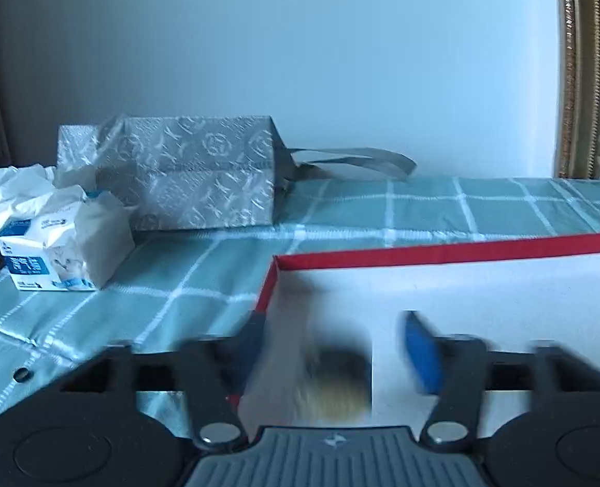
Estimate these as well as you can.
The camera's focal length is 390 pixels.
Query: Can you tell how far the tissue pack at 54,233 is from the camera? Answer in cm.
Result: 31.2 centimetres.
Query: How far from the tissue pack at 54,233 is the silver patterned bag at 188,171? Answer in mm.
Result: 165 millimetres.
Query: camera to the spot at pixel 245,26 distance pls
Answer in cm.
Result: 60.3 centimetres.
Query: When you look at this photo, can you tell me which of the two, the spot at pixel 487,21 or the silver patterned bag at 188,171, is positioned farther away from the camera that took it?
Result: The spot at pixel 487,21.
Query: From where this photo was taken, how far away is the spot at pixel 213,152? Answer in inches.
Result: 15.9 inches.
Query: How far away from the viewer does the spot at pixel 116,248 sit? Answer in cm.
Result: 37.4 centimetres.
